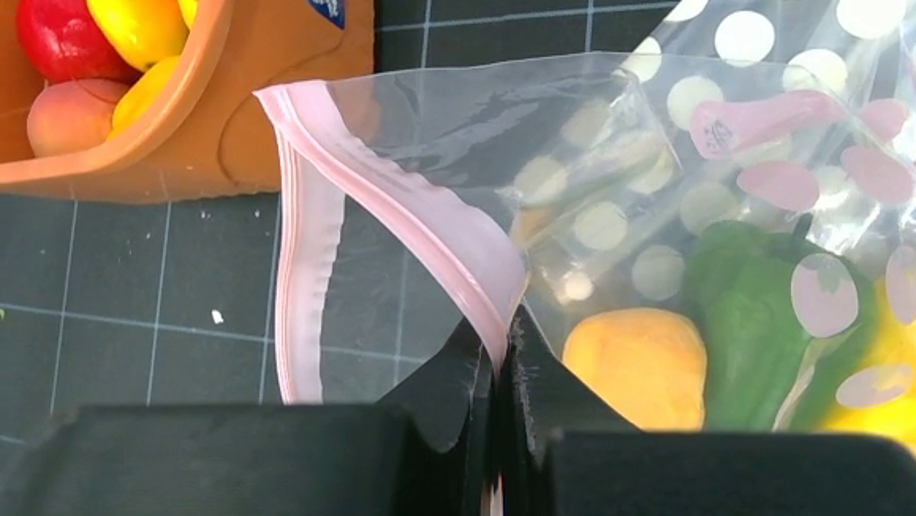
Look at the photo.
fingertips to the green pepper located at x=739, y=269:
177 mm.
lateral correction for the orange bin located at x=201, y=143:
Left.
forward gap from the jaw tips along the gripper's pointing direction to the orange bin located at x=201, y=143:
142 mm.
